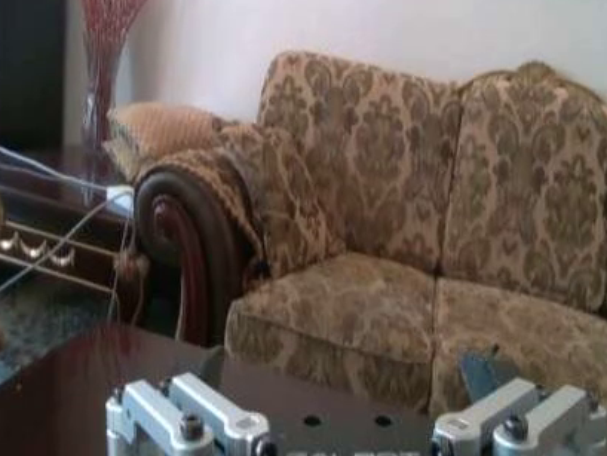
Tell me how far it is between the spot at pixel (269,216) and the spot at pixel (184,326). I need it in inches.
Around 13.1 inches
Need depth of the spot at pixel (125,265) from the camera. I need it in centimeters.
Around 141.1 centimeters
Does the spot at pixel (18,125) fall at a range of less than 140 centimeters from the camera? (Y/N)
N
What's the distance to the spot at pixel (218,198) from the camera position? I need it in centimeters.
Around 132.8 centimeters
